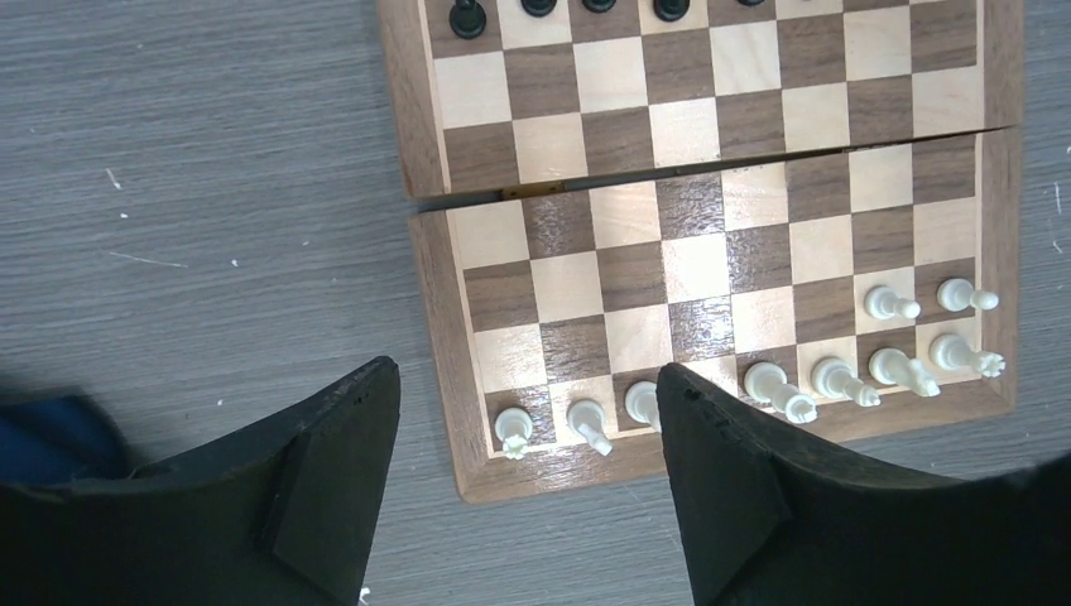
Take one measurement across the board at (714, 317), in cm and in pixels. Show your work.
Actual size: about 28.6 cm
Edges: (435, 360), (1017, 272)
Size in pixels = sqrt((1017 - 435)^2 + (360 - 272)^2) = 589 px
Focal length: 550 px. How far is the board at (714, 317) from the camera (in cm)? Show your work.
Distance = focal length * actual size / size in pixels = 550 * 28.6 / 589 = 26.7 cm
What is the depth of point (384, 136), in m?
0.26
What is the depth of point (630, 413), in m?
0.26
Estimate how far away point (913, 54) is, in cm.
24.5
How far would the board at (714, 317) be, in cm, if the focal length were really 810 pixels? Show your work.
Distance = focal length * actual size / size in pixels = 810 * 28.6 / 589 = 39.3 cm
